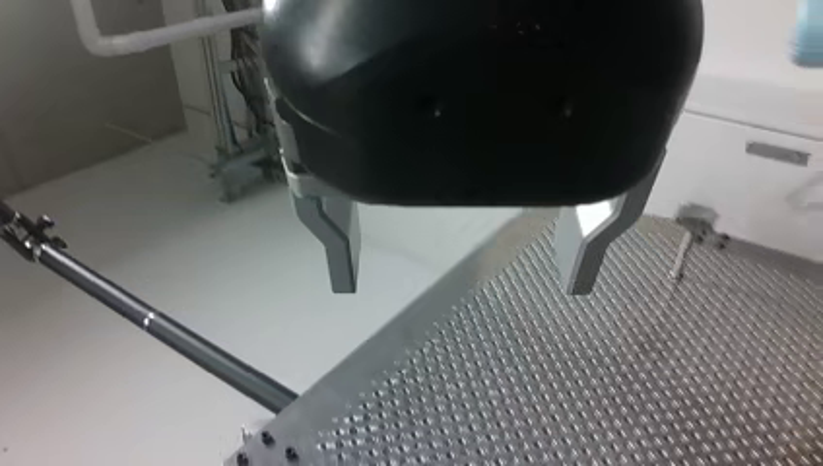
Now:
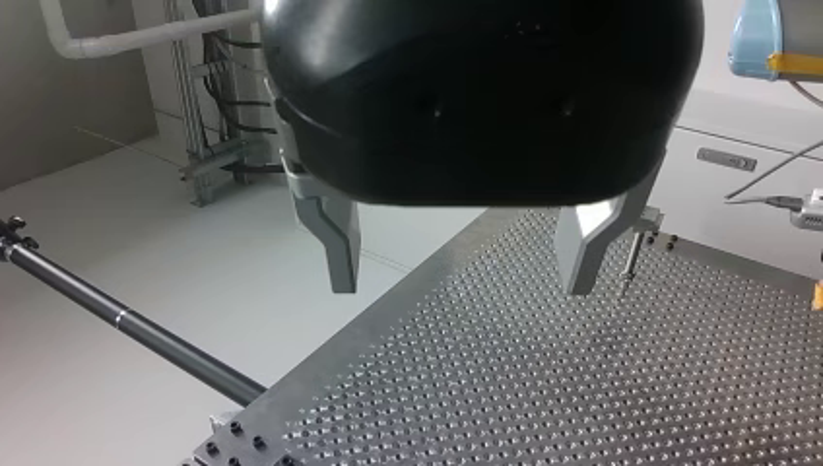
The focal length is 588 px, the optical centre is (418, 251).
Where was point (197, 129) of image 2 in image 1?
[225, 124]
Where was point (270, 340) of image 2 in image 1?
[299, 338]
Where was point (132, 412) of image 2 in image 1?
[163, 409]
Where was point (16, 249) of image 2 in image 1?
[44, 250]
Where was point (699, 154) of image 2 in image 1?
[749, 148]
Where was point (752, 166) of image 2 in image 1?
[805, 160]
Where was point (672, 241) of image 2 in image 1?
[723, 241]
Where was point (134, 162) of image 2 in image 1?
[164, 158]
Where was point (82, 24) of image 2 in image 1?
[113, 21]
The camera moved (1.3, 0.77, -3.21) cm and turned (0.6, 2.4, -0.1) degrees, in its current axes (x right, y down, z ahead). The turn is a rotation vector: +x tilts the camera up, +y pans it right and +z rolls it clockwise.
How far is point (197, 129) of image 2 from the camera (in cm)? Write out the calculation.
Match in image 1: (225, 124)
Lens distortion: small
With the camera's turn undone = (225, 124) rotated by (-0.6, -2.4, 0.1) degrees = (198, 128)
Parallax in x = 198 − 197 = 1 px, too small to triangulate
Depth ≈ 219.5 cm
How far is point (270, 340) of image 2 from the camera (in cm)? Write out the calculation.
Match in image 1: (299, 338)
Lens distortion: small
With the camera's turn undone = (299, 338) rotated by (-0.6, -2.4, 0.1) degrees = (273, 345)
Parallax in y = 345 − 340 = 5 px, too small to triangulate
Depth ≈ 170.1 cm
